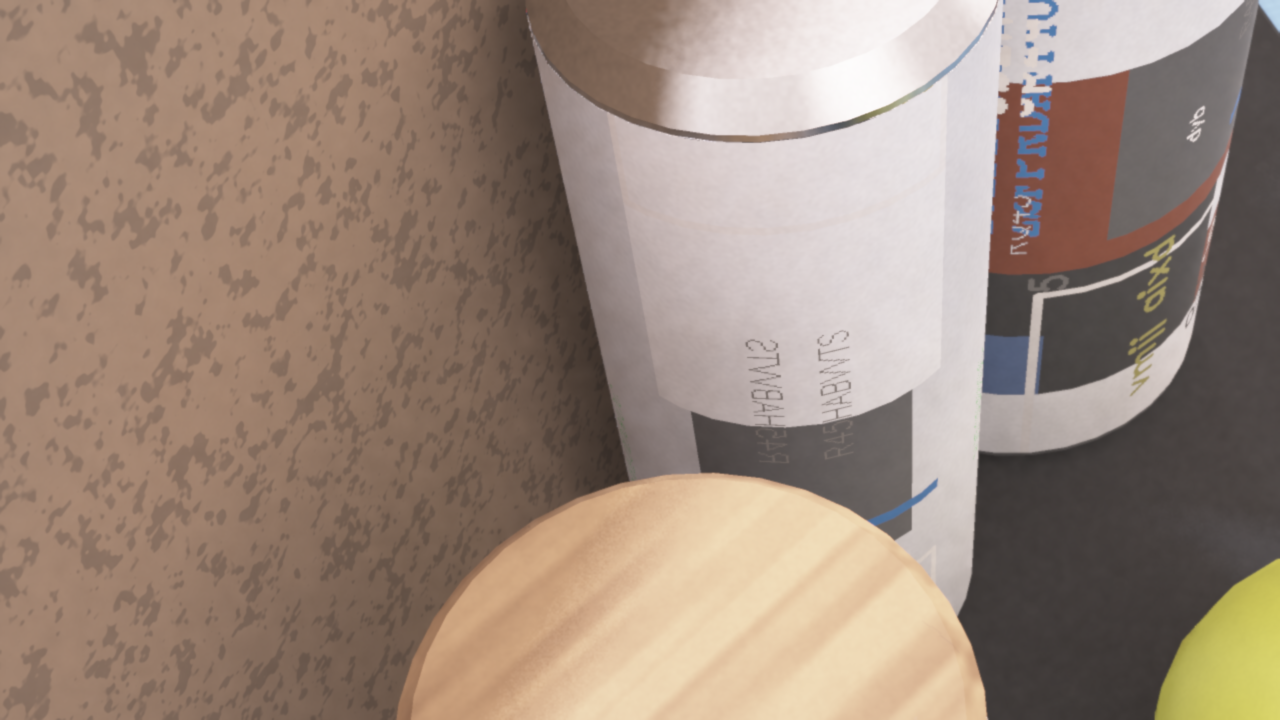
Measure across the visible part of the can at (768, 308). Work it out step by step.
True size ≈ 5.0 cm
Edge pixels: (592, 308), (985, 308)
Size in pixels = 985 - 592 = 393 px
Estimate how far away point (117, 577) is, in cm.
17.7
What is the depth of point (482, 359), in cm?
23.6
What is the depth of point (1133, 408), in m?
0.302
